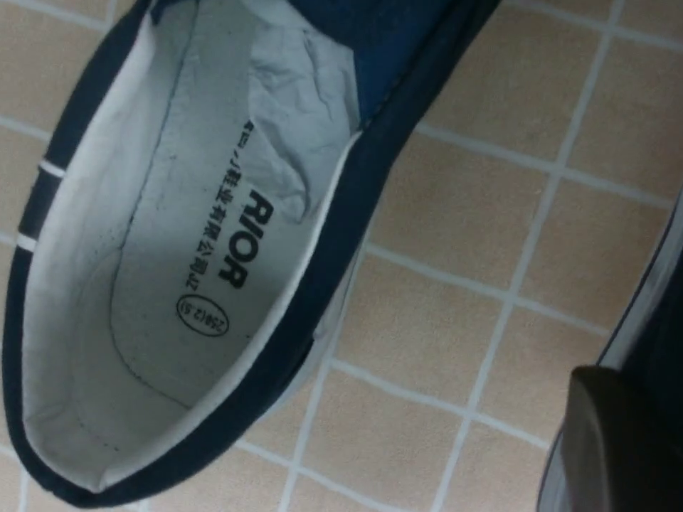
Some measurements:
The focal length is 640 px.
Which lies at the greater depth: the free navy slip-on @ (348, 178) or the spot at pixel (504, 276)? Answer: The spot at pixel (504, 276).
Of the two, the spot at pixel (218, 193) and the spot at pixel (39, 492), which one is farther back? Answer: The spot at pixel (39, 492).
is the spot at pixel (671, 467) further away than 100 millimeters from cam
Write 1 for yes and 0 for no. Answer: 0
Which is closest to the camera between the spot at pixel (583, 276) and the spot at pixel (681, 484)? Answer: The spot at pixel (681, 484).
Is the separation between the spot at pixel (164, 272) and the camera under 80 millimeters? Write 1 for yes and 0 for no. Answer: 0
